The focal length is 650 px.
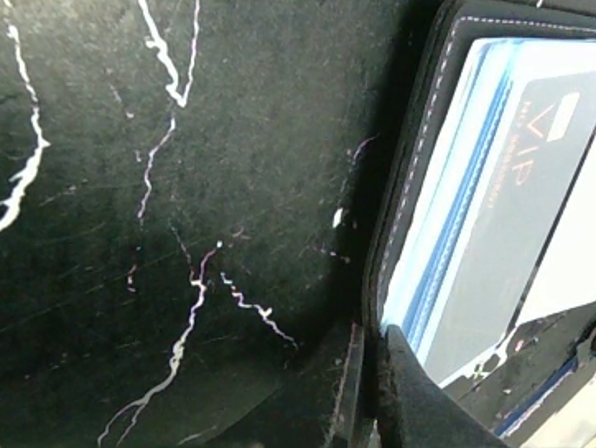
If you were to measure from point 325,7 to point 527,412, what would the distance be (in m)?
0.31

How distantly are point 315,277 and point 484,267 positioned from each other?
4.8 cm

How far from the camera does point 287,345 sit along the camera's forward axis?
0.14 metres

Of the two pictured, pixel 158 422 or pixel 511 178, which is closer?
pixel 158 422

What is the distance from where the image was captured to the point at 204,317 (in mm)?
112

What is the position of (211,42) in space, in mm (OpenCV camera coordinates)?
(-11, -23, 85)

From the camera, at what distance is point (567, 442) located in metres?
0.58

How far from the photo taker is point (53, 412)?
0.10m

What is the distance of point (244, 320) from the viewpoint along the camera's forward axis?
12.0 cm

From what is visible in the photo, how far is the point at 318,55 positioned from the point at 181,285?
0.04 metres

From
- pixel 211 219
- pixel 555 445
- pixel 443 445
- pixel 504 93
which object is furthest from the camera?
pixel 555 445

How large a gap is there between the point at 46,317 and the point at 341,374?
0.148 ft

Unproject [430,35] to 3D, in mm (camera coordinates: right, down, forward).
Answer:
(23, -33, 113)

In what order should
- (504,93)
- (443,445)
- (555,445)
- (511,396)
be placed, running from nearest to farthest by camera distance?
(443,445) → (504,93) → (511,396) → (555,445)

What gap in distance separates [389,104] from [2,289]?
70 mm

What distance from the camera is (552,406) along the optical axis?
1.313 feet

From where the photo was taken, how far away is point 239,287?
4.50 inches

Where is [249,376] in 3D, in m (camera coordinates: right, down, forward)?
(-0.010, 0.031, 0.131)

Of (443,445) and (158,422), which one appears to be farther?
(158,422)

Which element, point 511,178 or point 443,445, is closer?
point 443,445

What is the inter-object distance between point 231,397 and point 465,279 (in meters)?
0.06

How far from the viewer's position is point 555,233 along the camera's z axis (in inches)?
6.83

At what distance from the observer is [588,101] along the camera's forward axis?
5.78 inches
